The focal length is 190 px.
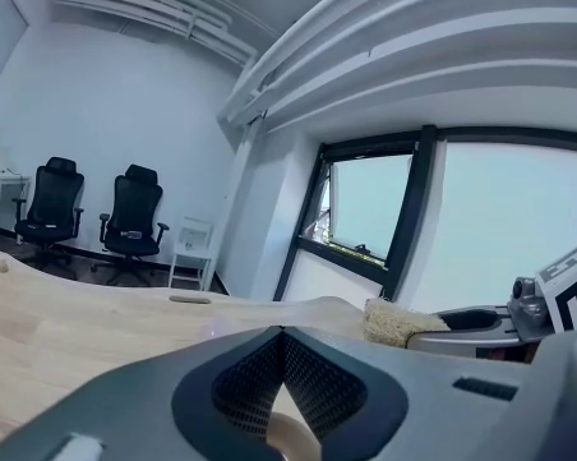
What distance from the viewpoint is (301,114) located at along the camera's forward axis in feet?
5.122

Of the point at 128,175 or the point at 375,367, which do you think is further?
the point at 128,175

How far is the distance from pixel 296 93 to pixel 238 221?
1.416 metres

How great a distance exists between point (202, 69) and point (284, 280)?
8.586 feet

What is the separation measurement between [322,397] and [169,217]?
237.5 cm

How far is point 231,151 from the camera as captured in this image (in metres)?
2.264

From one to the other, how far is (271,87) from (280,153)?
0.575 m

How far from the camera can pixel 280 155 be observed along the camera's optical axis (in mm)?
1700

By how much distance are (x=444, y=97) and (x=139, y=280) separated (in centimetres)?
265.8

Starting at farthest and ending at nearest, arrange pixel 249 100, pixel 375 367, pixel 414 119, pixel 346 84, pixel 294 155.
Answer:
1. pixel 249 100
2. pixel 294 155
3. pixel 346 84
4. pixel 414 119
5. pixel 375 367

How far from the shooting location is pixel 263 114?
1911 millimetres

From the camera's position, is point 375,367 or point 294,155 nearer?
point 375,367

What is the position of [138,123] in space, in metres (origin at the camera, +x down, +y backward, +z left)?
(-1.171, -1.610, 1.611)

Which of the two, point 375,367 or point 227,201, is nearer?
point 375,367

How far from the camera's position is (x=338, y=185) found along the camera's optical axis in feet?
5.471

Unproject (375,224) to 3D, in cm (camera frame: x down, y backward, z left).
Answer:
(-4.7, -133.3, -63.3)

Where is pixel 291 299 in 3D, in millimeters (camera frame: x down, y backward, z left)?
(614, -1658, -30)

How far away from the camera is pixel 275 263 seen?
165.0 cm

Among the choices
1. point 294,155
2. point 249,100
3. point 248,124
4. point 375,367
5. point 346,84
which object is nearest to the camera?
point 375,367

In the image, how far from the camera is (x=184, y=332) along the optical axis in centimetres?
35.1

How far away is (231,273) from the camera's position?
199.3 cm

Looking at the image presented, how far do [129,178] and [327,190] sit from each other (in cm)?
198.9

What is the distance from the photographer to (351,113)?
3.535ft
